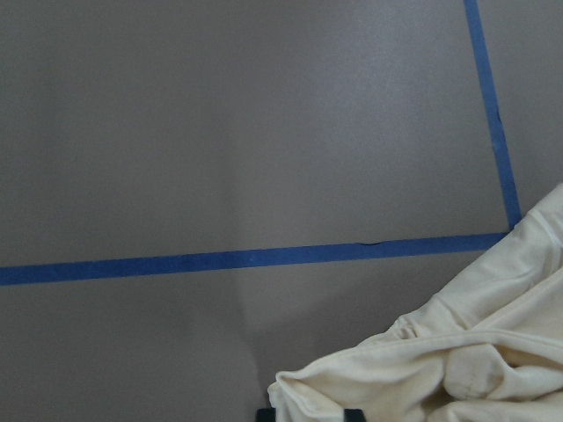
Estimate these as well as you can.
Next, the distance between the spot at (98,387) and the spot at (463,184). [cm] Roughly is fine. Say it as you would aloud.
Answer: twenty-four centimetres
Next, the distance between the spot at (305,399) and the spot at (506,309). [cm] Roughly is fine. Say it as you would aloud.
Answer: twelve centimetres
Next, the distance between the spot at (154,76) and the spot at (206,92). [cm] Roughly is fine. Say it as you would aloud.
Answer: three centimetres
what is distance of the spot at (154,76) to the camera
[cm] Roughly is fine. Say it as you would aloud.
Answer: twenty-five centimetres
Does the spot at (463,184) lie farther from the camera than the spot at (98,387)? (Y/N)
Answer: Y
